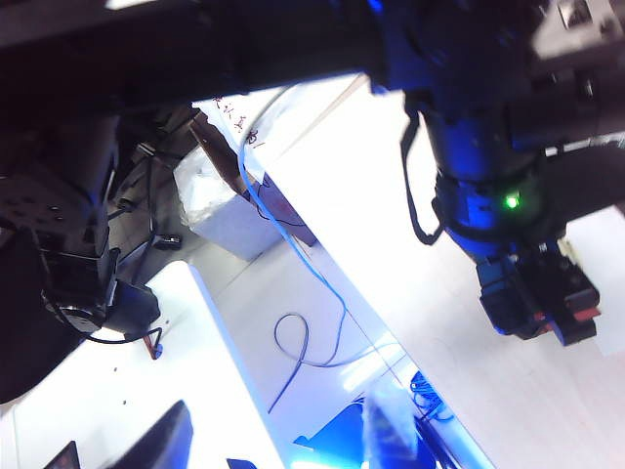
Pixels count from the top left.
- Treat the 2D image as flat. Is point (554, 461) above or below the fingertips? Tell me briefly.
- In the 2D image, point (554, 461) is below the fingertips.
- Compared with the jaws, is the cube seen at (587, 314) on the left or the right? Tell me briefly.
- Should be right.
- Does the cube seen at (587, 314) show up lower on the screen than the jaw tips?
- No.
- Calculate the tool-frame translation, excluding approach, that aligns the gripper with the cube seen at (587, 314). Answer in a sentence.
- It's 5.9 inches right and 3.1 inches down in the gripper's frame.
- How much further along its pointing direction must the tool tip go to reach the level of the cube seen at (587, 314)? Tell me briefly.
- 4.7 inches more.
